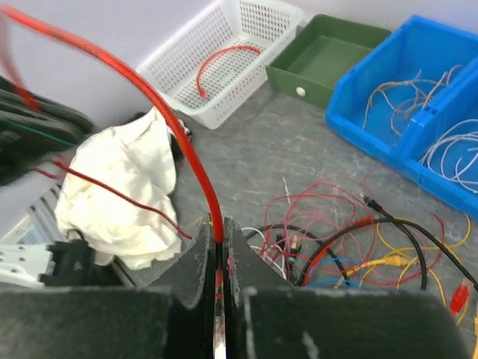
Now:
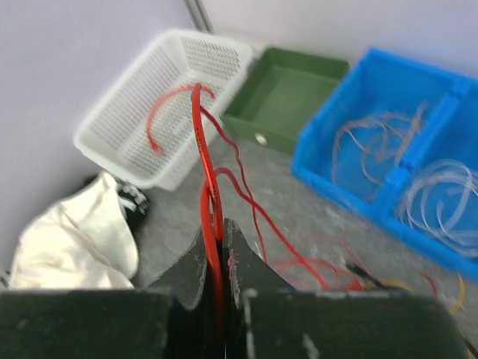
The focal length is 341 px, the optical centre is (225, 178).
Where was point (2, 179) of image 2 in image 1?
[69, 97]
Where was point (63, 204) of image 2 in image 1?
[116, 129]
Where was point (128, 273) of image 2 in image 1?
[166, 191]
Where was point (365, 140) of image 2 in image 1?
[396, 101]
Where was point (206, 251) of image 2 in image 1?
on the gripper
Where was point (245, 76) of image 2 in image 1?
[294, 37]
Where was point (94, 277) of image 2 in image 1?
[139, 182]
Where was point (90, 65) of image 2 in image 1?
[158, 11]
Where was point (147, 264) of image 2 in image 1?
[182, 187]
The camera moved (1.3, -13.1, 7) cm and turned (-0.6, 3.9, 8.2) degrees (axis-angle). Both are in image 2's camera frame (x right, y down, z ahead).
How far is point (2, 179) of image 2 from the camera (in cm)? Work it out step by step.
Same point in image 1: (69, 97)
Lens distortion: small
With the camera's turn undone = (69, 97) rotated by (0.6, -3.9, -8.2) degrees = (29, 116)
Parallax in y = 116 - 179 = -63 px
Pixels from centre = 116 - 178 = -62 px
Depth = (focal length × move down - pixels from centre × move ahead) / parallax = (341 × (-13.1) - (-62) × 7) / (-63) = (-4467.1 - (-434)) / (-63) = -4033.1 / (-63) = 64.0 cm
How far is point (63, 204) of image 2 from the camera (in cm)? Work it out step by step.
Same point in image 1: (116, 129)
Lens distortion: small
With the camera's turn undone = (116, 129) rotated by (0.6, -3.9, -8.2) degrees = (83, 142)
Parallax in y = 142 - 204 = -62 px
Pixels from centre = 142 - 178 = -36 px
Depth = (focal length × move down - pixels from centre × move ahead) / parallax = (341 × (-13.1) - (-36) × 7) / (-62) = (-4467.1 - (-252)) / (-62) = -4215.1 / (-62) = 68.0 cm
